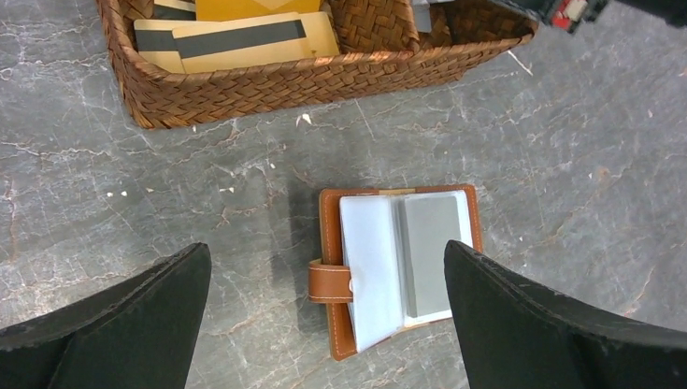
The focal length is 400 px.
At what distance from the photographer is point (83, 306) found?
3.43 inches

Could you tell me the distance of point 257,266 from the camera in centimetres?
25.4

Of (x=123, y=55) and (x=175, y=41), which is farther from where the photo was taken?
(x=175, y=41)

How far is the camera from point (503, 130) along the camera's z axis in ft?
1.20

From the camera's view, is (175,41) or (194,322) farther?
(175,41)

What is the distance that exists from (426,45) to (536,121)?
0.456 feet

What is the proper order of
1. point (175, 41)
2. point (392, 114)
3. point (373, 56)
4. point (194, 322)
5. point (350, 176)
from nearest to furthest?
point (194, 322), point (373, 56), point (175, 41), point (350, 176), point (392, 114)

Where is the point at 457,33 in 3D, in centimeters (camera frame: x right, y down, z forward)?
(9.3, -13.3, 33.6)

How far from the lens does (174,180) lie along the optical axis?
0.24 metres

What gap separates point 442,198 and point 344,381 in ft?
0.49

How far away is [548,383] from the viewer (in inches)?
3.11

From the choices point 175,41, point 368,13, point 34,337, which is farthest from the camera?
point 368,13

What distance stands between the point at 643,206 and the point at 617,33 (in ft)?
0.65

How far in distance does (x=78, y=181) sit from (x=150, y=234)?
4.6 centimetres

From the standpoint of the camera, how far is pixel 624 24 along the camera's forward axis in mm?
472

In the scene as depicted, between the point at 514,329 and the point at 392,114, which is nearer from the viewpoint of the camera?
the point at 514,329

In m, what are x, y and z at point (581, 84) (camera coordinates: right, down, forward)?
(0.246, -0.113, 0.424)

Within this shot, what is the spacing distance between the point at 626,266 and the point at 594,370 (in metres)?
0.45

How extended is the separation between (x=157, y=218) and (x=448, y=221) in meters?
0.20

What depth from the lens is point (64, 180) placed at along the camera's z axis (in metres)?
0.21

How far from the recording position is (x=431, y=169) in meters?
0.32

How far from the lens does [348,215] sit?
24.8cm

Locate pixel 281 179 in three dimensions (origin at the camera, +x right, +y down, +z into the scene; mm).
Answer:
(-41, -10, 267)
